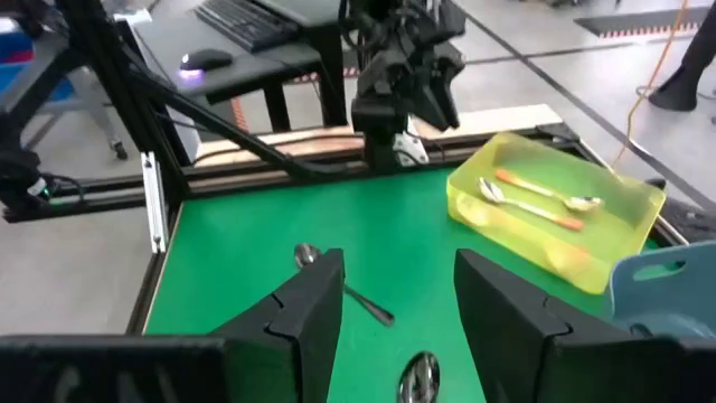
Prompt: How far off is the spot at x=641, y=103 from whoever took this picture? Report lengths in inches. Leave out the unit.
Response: 94.9

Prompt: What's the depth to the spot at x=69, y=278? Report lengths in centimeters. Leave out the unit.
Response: 153.3

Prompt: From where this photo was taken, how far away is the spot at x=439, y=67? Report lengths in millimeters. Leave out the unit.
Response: 465

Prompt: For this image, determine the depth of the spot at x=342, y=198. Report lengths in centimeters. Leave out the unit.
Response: 61.9

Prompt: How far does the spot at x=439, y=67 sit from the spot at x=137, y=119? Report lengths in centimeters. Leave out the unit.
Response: 42.8

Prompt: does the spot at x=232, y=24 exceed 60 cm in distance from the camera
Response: Yes.

